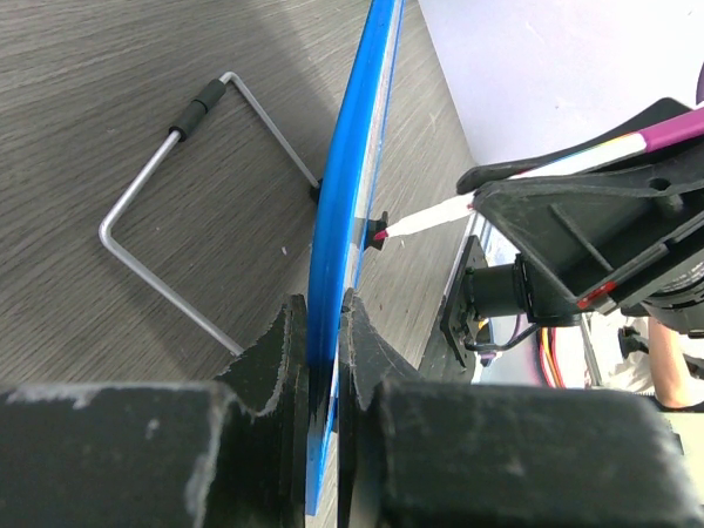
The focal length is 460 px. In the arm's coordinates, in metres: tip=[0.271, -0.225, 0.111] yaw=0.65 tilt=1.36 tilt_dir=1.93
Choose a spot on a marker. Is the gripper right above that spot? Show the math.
Marker: at (686, 126)
Spot straight below the gripper: (143, 335)
Gap right in the image: about 0.127 m
Gap up in the image: about 0.089 m
Image right, in the arm's axes = (cos(yaw), sin(yaw)) = (cos(0.65), sin(0.65)) = (0.796, 0.605)
Image up, in the arm's axes = (-sin(yaw), cos(yaw)) = (-0.605, 0.796)
Move = gap right * image right + gap up * image up = 0.127 * (0.796, 0.605) + 0.089 * (-0.605, 0.796) = (0.047, 0.148) m
Target = tip + move = (0.271, -0.225) + (0.047, 0.148) = (0.318, -0.077) m
Length of the move = sqrt(0.047^2 + 0.148^2) = 0.155 m
Lined up (within 0.02 m)? 0.155 >= 0.02, so no
